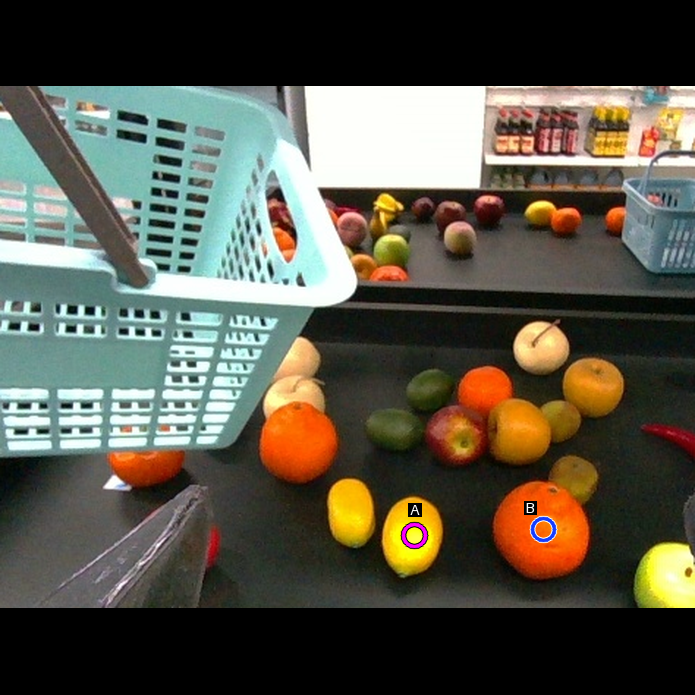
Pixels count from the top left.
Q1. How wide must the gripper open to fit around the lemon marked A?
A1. 6.6 cm

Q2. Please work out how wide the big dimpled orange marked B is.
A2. 10.2 cm

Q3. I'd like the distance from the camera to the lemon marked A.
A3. 61.0 cm

